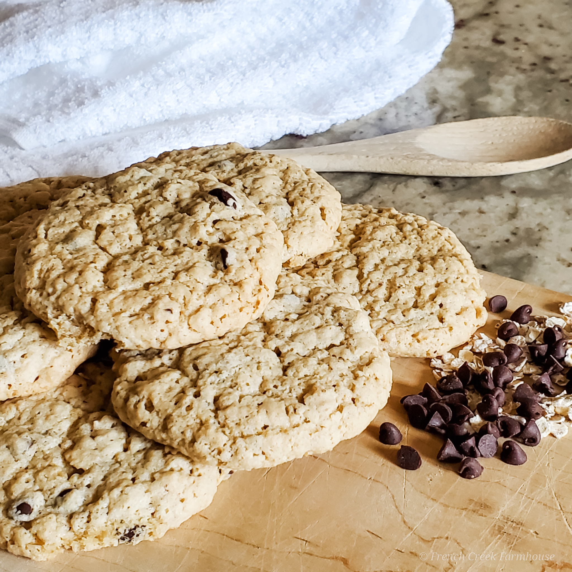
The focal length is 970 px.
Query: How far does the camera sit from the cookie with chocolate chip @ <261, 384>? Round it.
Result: The cookie with chocolate chip @ <261, 384> lies at roughly 12 in from the camera.
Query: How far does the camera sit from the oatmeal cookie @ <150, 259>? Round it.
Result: The oatmeal cookie @ <150, 259> lies at roughly 12 in from the camera.
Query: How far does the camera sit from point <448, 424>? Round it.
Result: Point <448, 424> lies at roughly 12 in from the camera.
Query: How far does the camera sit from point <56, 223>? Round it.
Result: Point <56, 223> lies at roughly 12 in from the camera.
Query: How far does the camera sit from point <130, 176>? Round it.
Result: Point <130, 176> lies at roughly 13 in from the camera.
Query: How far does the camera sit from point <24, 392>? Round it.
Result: Point <24, 392> lies at roughly 12 in from the camera.
